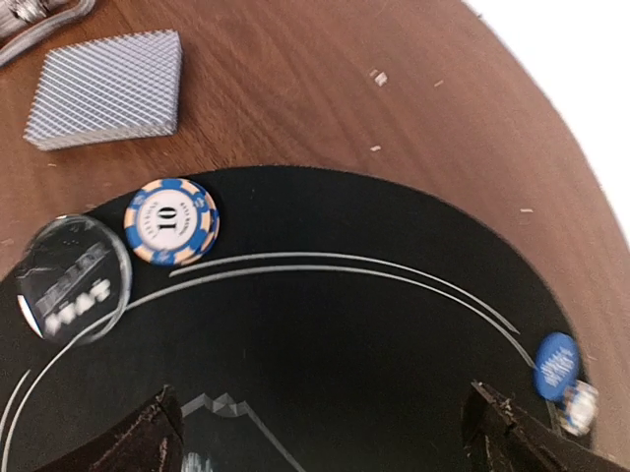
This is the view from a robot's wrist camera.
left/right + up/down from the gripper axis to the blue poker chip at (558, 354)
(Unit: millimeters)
You'd move 167 millimeters to the right and 65 millimeters down.

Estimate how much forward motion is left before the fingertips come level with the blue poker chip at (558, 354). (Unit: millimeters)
Roughly 72 millimeters ahead of the tips.

